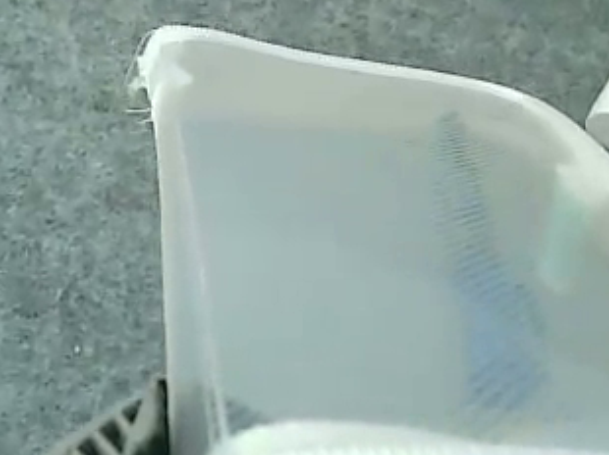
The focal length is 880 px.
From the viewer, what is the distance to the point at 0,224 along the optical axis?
0.806ft

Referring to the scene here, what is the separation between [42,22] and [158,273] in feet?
0.277

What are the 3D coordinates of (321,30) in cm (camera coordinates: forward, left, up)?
(27.2, -0.5, 5.8)

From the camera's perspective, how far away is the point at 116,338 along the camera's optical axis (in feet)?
0.780

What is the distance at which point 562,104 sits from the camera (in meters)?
0.267

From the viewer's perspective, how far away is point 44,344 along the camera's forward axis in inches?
9.30

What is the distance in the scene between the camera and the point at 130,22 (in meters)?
0.268

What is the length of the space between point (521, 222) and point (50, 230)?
0.130 m

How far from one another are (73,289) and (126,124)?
0.167 ft

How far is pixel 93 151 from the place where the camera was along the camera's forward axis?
254mm

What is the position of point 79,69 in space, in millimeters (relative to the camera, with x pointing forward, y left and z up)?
(262, 66, 46)

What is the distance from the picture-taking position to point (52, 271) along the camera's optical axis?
0.242m

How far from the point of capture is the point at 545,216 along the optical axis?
24.7 centimetres

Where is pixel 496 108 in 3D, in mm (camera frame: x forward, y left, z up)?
(252, -53, 32)

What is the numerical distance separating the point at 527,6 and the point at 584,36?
0.75 inches

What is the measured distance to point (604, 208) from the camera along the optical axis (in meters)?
0.247

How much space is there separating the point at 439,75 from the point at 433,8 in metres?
0.030

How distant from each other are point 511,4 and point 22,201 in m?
0.156
